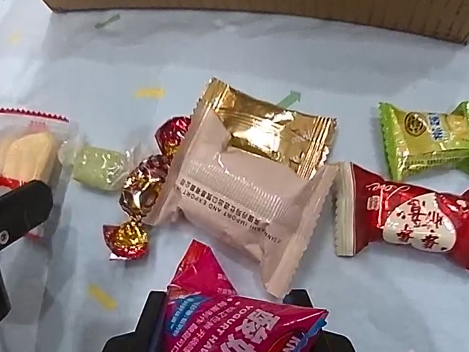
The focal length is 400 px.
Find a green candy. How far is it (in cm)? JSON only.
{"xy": [101, 169], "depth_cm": 17.3}
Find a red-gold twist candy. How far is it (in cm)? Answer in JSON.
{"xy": [143, 189], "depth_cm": 15.6}
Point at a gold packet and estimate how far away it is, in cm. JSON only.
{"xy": [267, 130], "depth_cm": 16.0}
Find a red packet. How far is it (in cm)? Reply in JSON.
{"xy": [417, 224], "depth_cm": 12.9}
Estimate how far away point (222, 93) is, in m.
0.168
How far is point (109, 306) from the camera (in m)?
0.162
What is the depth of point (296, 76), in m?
0.170
